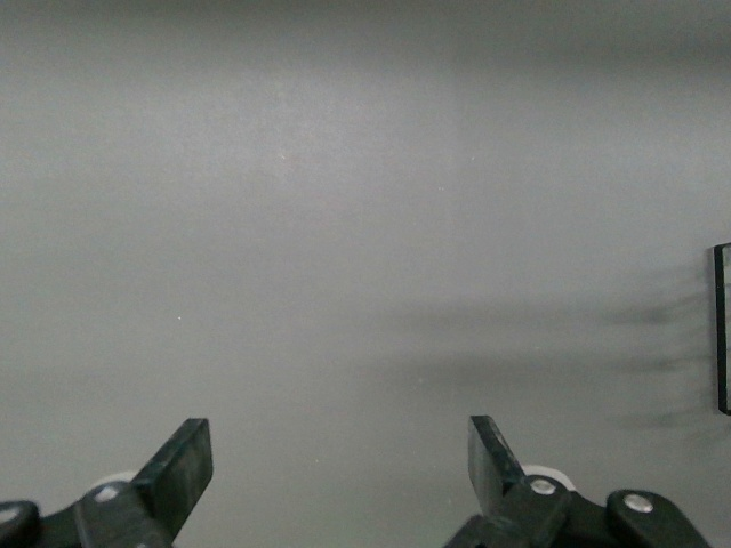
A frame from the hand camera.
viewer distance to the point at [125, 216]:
56.0cm
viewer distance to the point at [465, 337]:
57.3cm
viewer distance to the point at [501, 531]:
8.3cm
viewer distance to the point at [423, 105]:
52.8cm
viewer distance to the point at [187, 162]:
54.7cm
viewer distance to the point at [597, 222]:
54.5cm
